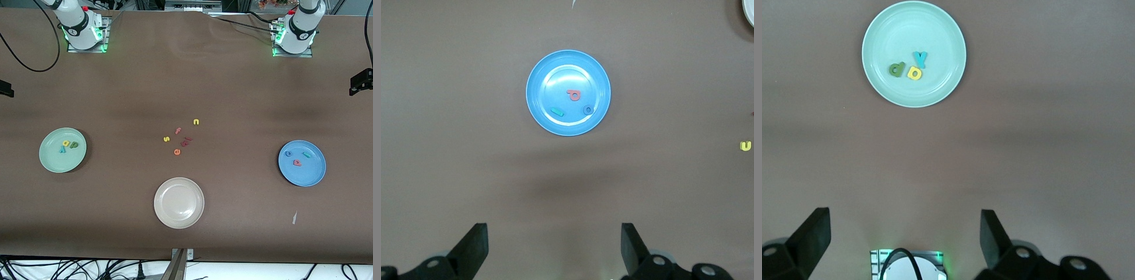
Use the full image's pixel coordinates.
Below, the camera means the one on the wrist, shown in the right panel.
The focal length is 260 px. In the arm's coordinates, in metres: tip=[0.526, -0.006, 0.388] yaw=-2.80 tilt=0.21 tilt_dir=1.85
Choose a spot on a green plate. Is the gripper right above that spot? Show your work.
Green plate: at (883, 31)
Where the gripper would land: (919, 91)
Error right in the picture ≈ -0.068 m
Error up in the picture ≈ 0.117 m
Picture right, in the arm's axes = (cos(yaw), sin(yaw)) = (cos(-2.80), sin(-2.80)) = (-0.942, -0.335)
Picture up, in the arm's axes = (-sin(yaw), cos(yaw)) = (0.335, -0.942)
Move = error right × picture right + error up × picture up = -0.068 × (-0.942, -0.335) + 0.117 × (0.335, -0.942) = (0.103, -0.087) m
Target = tip + move = (0.526, -0.006) + (0.103, -0.087) = (0.629, -0.093) m
Distance to move = √(0.103² + (-0.087)²) = 0.135 m
Lined up (within 0.02 m)? 0.135 ≥ 0.02, so no
